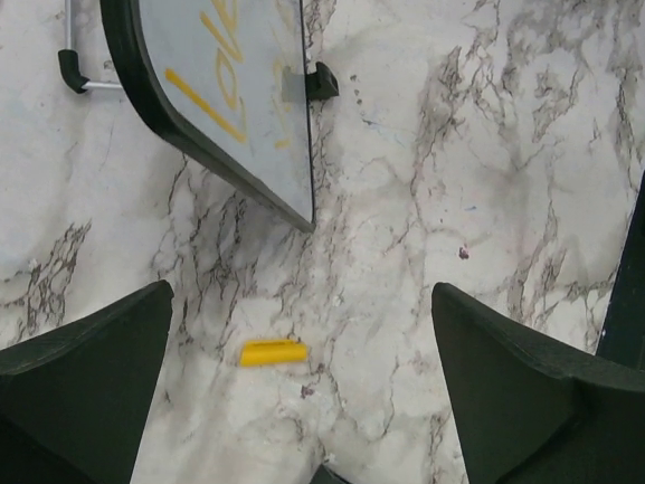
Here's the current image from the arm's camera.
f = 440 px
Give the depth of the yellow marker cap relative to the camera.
10.7 inches

